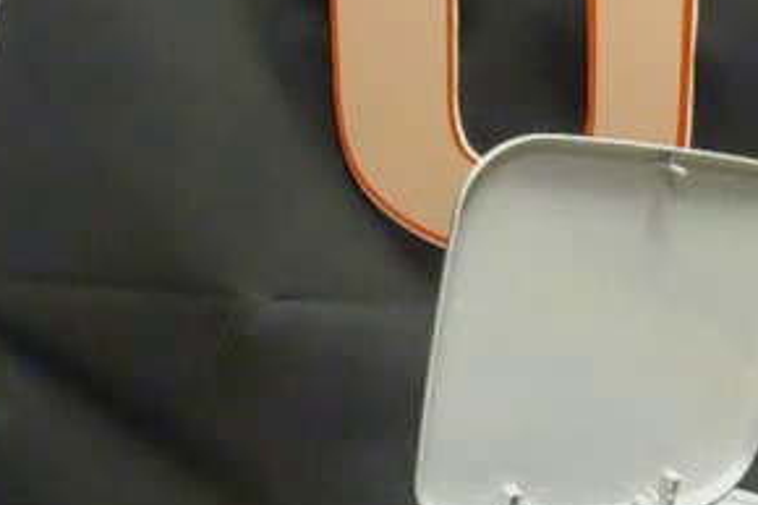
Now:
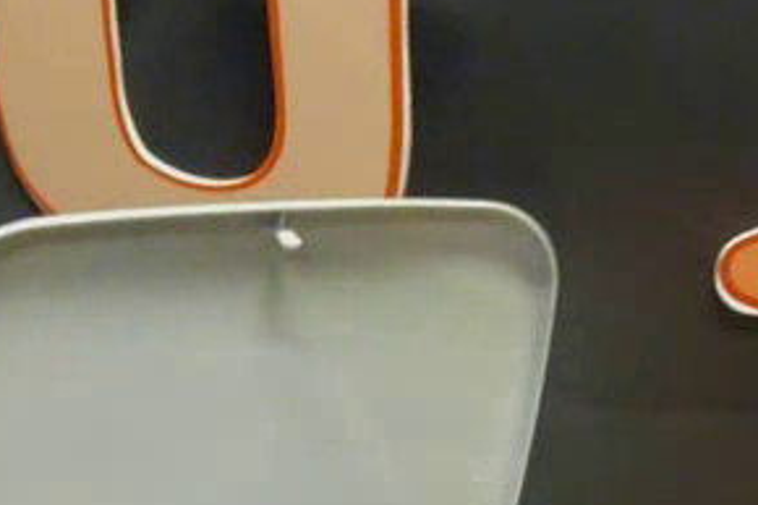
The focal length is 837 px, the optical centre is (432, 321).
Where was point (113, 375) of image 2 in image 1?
[557, 254]
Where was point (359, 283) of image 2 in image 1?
[702, 213]
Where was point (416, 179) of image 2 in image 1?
hidden
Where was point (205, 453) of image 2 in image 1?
[596, 321]
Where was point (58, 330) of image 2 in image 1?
[533, 217]
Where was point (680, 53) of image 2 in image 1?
out of view
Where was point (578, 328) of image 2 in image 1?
out of view
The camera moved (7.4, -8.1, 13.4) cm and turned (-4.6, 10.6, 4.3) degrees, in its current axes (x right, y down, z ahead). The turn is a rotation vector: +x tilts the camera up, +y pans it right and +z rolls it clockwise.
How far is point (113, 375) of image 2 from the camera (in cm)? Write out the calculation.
Match in image 1: (557, 254)
Lens distortion: too large to triangulate
Depth by eye: about 22.5 cm
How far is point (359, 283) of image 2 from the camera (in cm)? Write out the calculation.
Match in image 1: (702, 213)
Lens distortion: too large to triangulate
Depth by eye: about 25.6 cm
